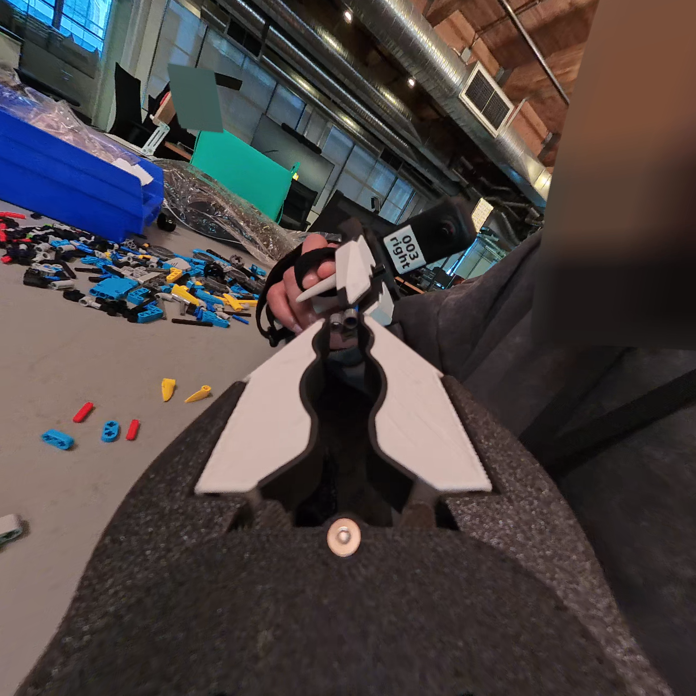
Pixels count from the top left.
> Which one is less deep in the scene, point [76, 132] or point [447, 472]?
Point [447, 472] is nearer.
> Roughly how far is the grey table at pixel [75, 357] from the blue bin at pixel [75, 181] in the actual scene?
They're about 29.6 centimeters apart.
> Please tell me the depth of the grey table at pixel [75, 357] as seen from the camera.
It's roughly 22.7 centimeters from the lens.
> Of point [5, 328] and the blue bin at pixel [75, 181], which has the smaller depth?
Closer: point [5, 328]
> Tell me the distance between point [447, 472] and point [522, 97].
Best guess: 503.0 centimeters.
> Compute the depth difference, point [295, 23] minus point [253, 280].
346.2 centimeters farther.
